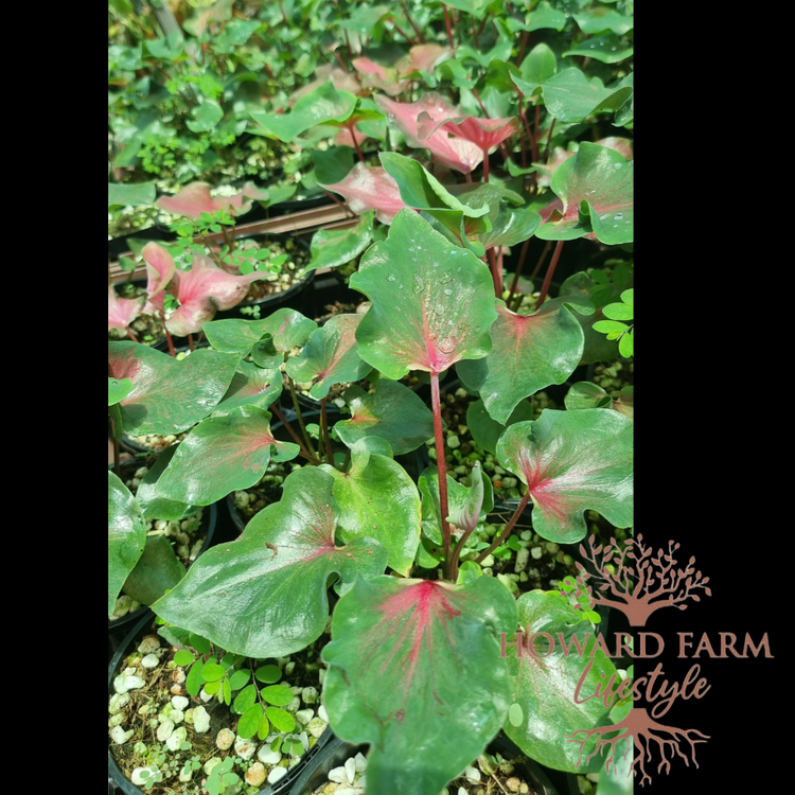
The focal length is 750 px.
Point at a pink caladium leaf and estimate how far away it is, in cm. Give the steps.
Pixel: (438, 139)
Endpoints: (376, 96), (478, 164)
Apparent size = sqrt((478 - 376)**2 + (164 - 96)**2) = 123 px
Physical size ~ 12.2 cm
Distance = focal length * physical size / apparent size = 750 * 12.2 / 123 = 74.4 cm
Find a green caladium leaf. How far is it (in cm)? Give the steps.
Pixel: (274, 575)
Endpoints: (195, 632), (339, 511)
Apparent size = sqrt((339 - 195)**2 + (632 - 511)**2) = 188 px
Physical size ~ 11.8 cm
Distance = focal length * physical size / apparent size = 750 * 11.8 / 188 = 47.1 cm
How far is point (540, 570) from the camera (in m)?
0.599
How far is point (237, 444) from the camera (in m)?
0.565
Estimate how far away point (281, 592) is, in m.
0.469
